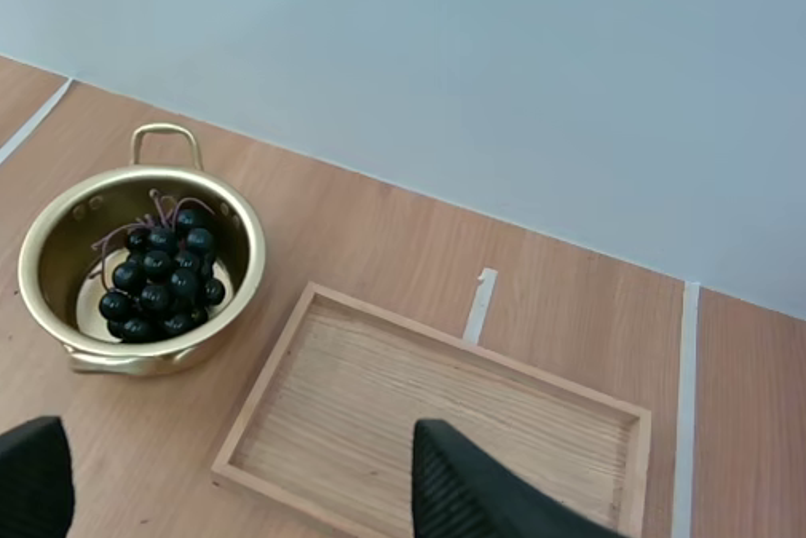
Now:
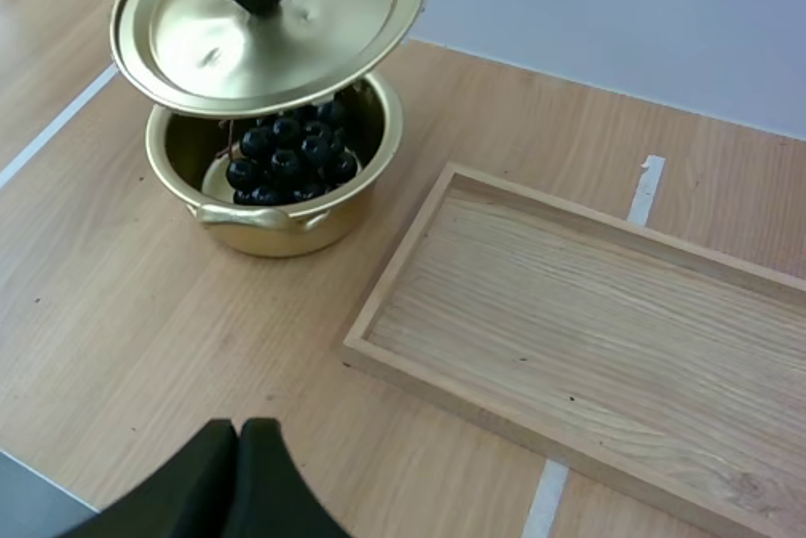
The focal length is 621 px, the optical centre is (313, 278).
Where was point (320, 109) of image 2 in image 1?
[189, 237]
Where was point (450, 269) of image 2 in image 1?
[311, 385]
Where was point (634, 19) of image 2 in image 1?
[469, 152]
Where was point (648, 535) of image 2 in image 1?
out of view
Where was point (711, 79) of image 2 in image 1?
[533, 202]
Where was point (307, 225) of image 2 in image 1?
[176, 358]
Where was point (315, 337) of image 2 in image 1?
[186, 457]
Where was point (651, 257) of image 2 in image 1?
[483, 370]
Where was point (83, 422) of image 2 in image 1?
out of view
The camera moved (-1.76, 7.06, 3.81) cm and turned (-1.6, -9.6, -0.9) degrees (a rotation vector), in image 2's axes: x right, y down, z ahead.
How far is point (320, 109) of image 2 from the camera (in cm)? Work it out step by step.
Match in image 1: (189, 237)
Lens distortion: small
With the camera's turn undone = (189, 237) rotated by (1.6, 9.6, 0.9) degrees = (295, 219)
Parallax in y = 219 - 109 = 110 px
Pixels from centre = 219 - 278 = -59 px
Depth = (focal length * move down - pixels from centre * move ahead) / parallax = (621 * 7.06 - (-59) * 3.81) / 110 = (4384.26 - (-224.79)) / 110 = 4609.05 / 110 = 41.9 cm
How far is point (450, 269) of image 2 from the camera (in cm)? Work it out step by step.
Match in image 1: (311, 385)
Lens distortion: small
With the camera's turn undone = (311, 385) rotated by (1.6, 9.6, 0.9) degrees = (414, 369)
Parallax in y = 369 - 269 = 100 px
Pixels from centre = 369 - 278 = 91 px
Depth = (focal length * move down - pixels from centre * move ahead) / parallax = (621 * 7.06 - 91 * 3.81) / 100 = (4384.26 - 346.71) / 100 = 4037.55 / 100 = 40.4 cm
